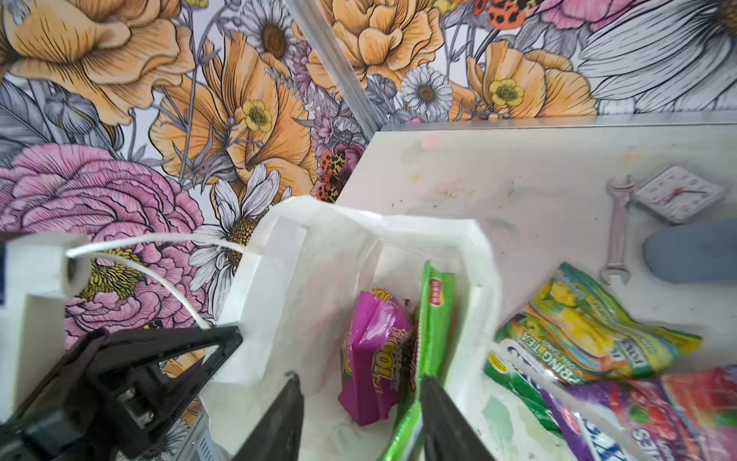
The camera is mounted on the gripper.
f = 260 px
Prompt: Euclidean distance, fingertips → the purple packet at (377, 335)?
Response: 186 mm

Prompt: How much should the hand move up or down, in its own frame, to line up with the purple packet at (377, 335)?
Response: 117 mm down

